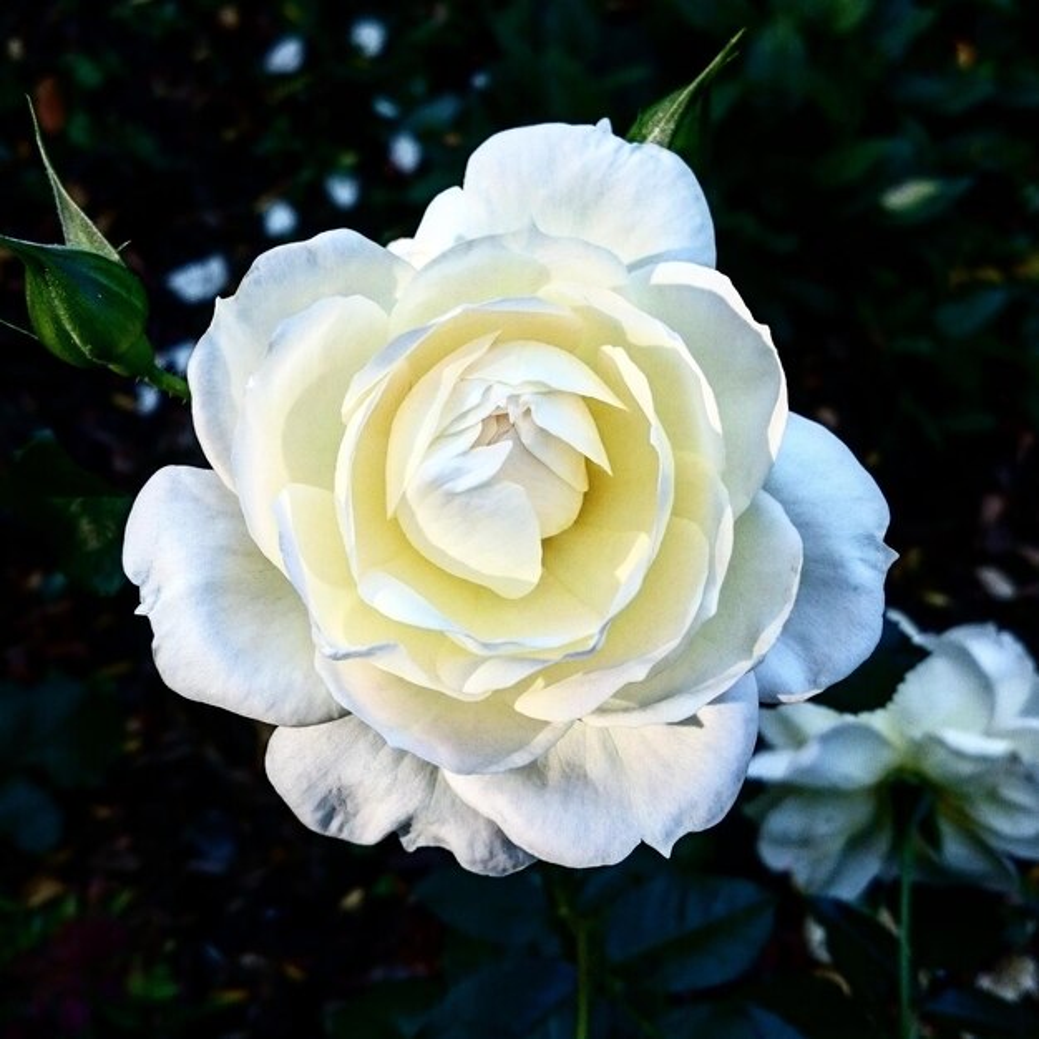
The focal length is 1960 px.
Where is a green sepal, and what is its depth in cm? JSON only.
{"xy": [72, 211], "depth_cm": 24.2}
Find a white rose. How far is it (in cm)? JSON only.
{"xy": [510, 517], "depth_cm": 22.4}
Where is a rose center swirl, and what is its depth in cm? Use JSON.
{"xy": [497, 458], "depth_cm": 22.1}
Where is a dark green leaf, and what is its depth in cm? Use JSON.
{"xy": [689, 930], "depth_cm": 34.2}
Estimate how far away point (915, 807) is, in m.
0.320
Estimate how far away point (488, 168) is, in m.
0.226
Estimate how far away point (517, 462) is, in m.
0.225
